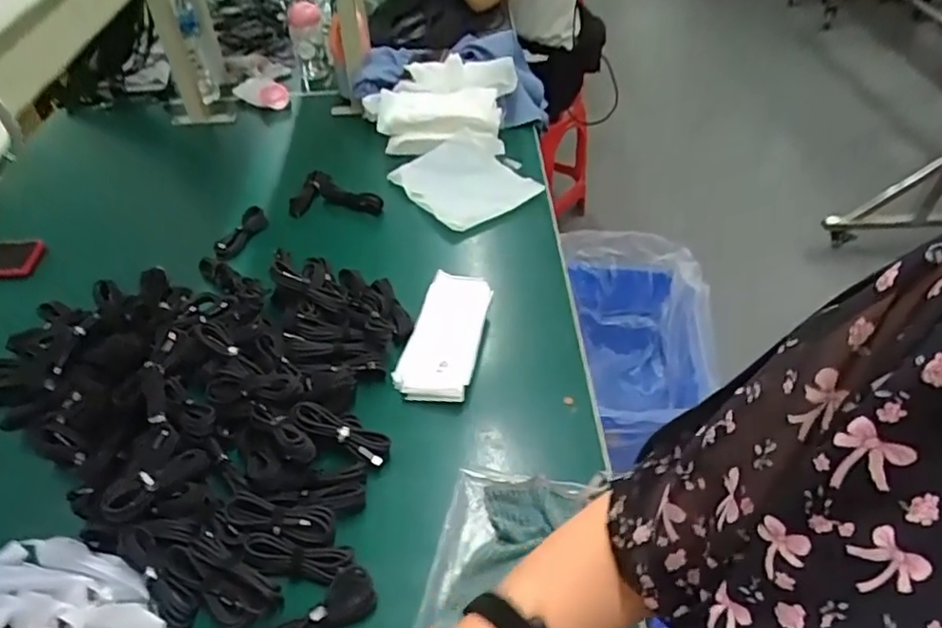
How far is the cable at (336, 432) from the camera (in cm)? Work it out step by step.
Opposite edges: (293, 406), (389, 455)
Real span ≈ 11.6 cm
Span in the image = √((389 - 293)² + (455 - 406)²) = 108 px
Focal length ≈ 610 px
Depth = focal length × real span / span in the image = 610 × 11.6 / 108 = 65.5 cm
